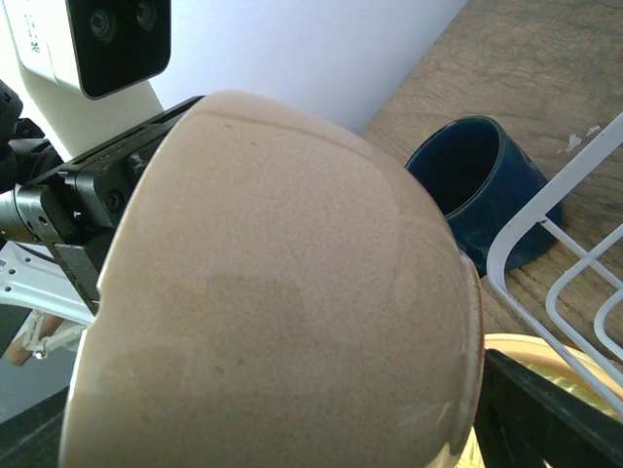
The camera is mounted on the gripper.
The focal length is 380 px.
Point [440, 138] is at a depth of 11.5 inches.
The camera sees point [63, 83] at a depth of 4.4 inches.
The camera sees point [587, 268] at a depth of 9.4 inches.
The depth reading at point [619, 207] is 9.5 inches.
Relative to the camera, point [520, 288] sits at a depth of 10.6 inches.
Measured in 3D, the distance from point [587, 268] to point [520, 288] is 1.7 inches.
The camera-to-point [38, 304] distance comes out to 15.7 inches.
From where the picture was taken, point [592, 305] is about 8.9 inches away.
